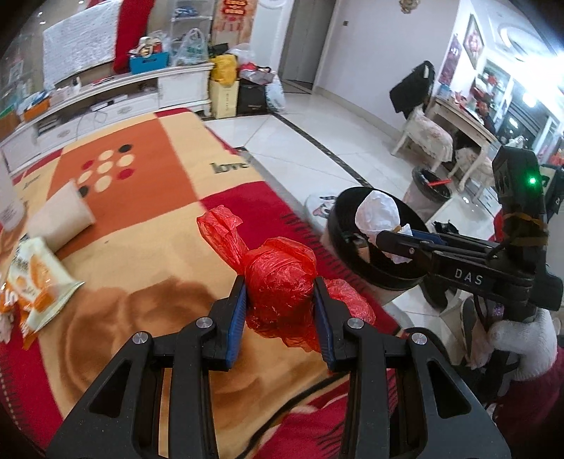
Give the pixel coordinates of a white tissue. Answer: (377,211)
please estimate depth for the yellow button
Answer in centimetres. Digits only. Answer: Not in the image
